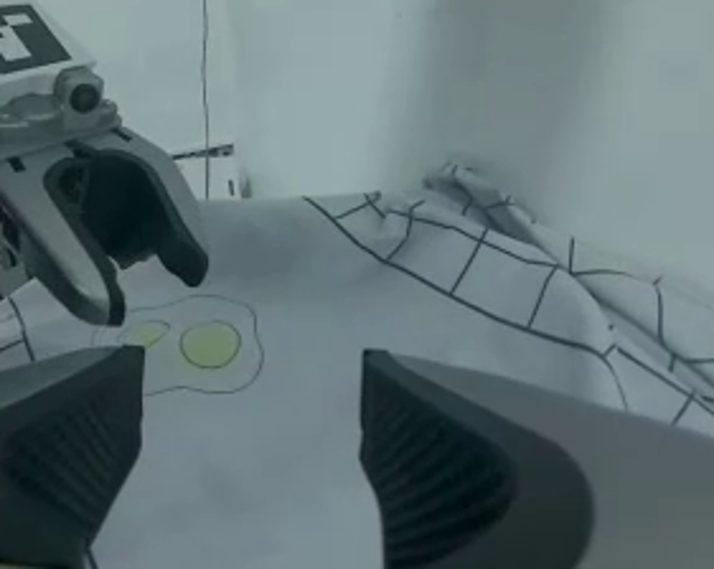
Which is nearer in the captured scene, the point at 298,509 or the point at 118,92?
the point at 298,509

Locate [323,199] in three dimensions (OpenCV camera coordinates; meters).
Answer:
(-0.031, -0.082, 0.370)

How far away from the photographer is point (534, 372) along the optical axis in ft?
0.89

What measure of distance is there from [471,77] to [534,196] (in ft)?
0.55

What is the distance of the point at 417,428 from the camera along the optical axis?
0.09 meters

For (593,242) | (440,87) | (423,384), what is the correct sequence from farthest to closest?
(440,87), (593,242), (423,384)

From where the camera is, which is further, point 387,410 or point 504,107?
point 504,107

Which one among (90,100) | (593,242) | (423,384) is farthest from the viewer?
(593,242)

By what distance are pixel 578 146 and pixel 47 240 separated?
1.512 feet

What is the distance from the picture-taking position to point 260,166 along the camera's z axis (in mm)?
1079

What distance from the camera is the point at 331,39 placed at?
619mm

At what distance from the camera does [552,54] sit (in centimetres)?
35.4

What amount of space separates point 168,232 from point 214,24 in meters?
1.01

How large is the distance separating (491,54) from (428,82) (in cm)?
11.5

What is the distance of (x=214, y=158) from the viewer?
1.03m

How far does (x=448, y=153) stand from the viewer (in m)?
0.53

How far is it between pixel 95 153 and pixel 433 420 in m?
0.20

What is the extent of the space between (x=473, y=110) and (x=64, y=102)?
46.2 cm

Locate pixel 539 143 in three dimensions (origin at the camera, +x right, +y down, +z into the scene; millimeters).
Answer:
(213, -146, 414)

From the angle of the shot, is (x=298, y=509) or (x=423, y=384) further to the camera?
(x=298, y=509)

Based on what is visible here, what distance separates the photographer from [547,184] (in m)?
0.43

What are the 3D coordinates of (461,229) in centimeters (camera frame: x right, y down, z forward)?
(9.4, -4.6, 35.0)

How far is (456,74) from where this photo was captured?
0.46m
